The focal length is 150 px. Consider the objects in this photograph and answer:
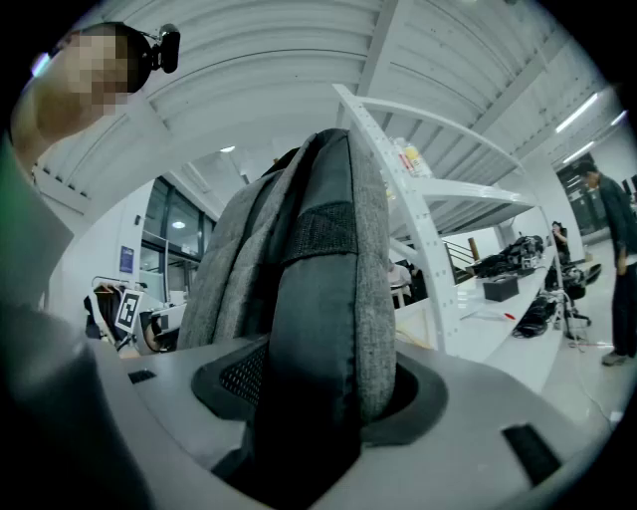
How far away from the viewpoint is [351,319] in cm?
6.6

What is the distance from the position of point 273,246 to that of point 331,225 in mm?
46

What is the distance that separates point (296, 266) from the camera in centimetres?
8.6

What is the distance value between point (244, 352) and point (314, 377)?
0.123 ft

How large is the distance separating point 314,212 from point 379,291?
0.06 metres

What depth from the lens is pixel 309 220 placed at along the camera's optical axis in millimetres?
93

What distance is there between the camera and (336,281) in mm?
74

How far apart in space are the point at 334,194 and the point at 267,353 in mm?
109

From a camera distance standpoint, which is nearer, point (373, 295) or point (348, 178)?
point (373, 295)

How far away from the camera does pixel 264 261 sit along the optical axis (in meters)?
0.10

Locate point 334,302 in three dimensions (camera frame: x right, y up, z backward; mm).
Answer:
(7, -23, -71)

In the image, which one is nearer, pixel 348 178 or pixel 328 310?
pixel 328 310

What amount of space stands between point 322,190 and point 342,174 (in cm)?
1.9

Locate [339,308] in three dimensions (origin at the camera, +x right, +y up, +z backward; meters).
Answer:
(0.010, -0.026, -0.069)

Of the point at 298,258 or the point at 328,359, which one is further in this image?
the point at 298,258

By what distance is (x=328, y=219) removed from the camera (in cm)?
8.9

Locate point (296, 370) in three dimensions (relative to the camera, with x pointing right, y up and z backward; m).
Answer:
(-0.012, -0.060, -0.066)

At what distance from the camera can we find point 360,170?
0.329 feet

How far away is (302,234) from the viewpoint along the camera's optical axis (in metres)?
0.09

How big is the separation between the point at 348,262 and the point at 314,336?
4.1 cm

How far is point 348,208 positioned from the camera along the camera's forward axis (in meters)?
0.09
